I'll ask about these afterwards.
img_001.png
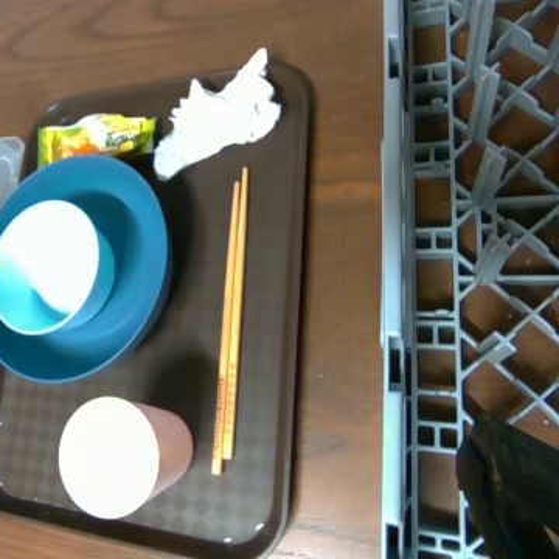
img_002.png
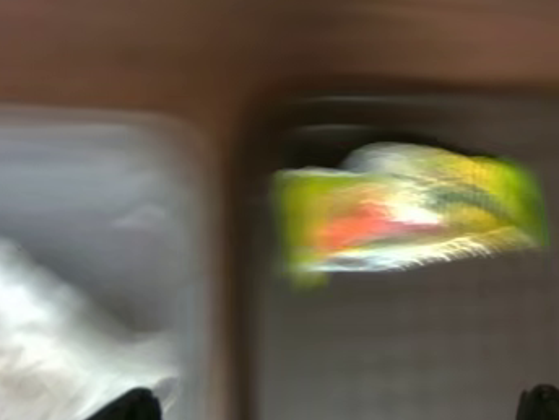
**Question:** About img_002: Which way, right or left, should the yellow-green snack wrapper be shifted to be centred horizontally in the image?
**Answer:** left

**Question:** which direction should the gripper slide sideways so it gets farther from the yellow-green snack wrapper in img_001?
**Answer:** right

